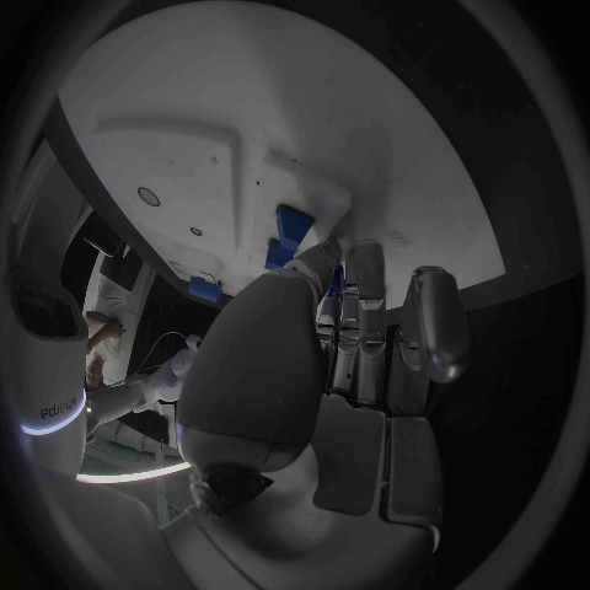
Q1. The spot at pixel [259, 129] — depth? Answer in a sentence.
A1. From the viewpoint of this photo, the spot at pixel [259, 129] is 6.5 cm away.

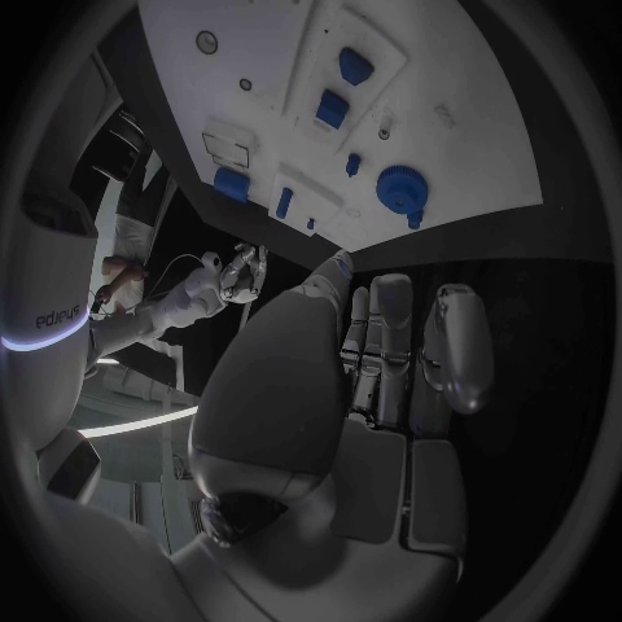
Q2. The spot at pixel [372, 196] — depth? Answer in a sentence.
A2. From the viewpoint of this photo, the spot at pixel [372, 196] is 22.8 cm away.

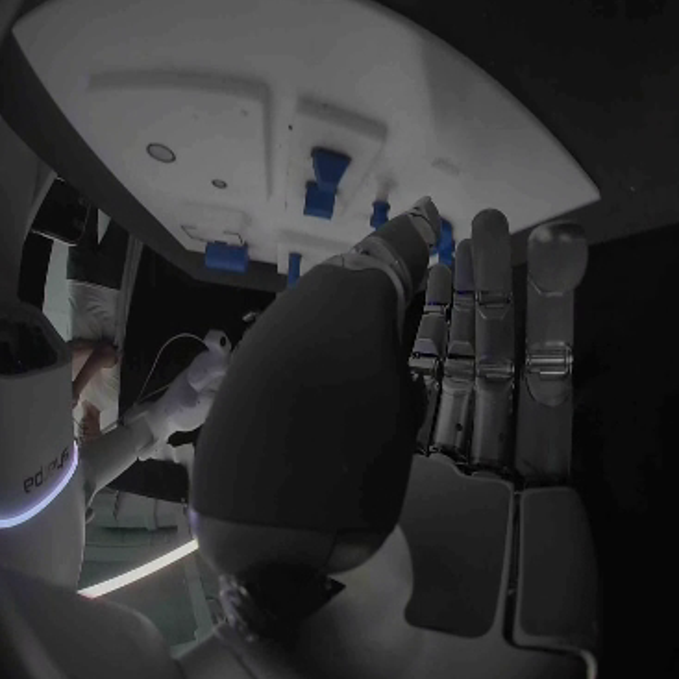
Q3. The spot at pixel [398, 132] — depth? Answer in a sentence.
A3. From the viewpoint of this photo, the spot at pixel [398, 132] is 12.4 cm away.

